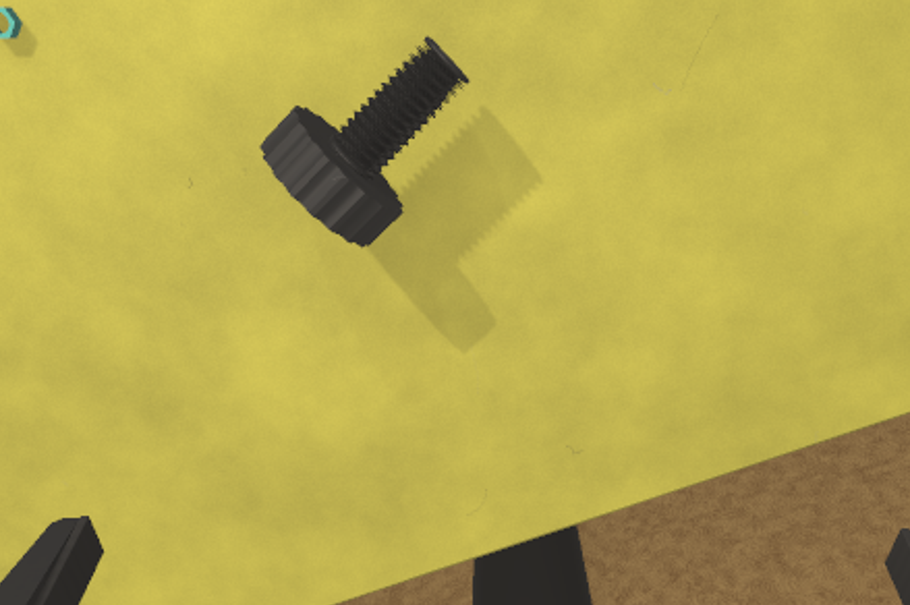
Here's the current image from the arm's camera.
Operator: Is the fingertip distance to the bolt at pixel x=361, y=148 shorter than 100 mm?
Robot: No
Operator: Is the fingertip distance to point x=347, y=94 shorter than 400 mm?
Robot: Yes
Operator: Is the fingertip distance to point x=173, y=413 shorter than 350 mm?
Robot: Yes
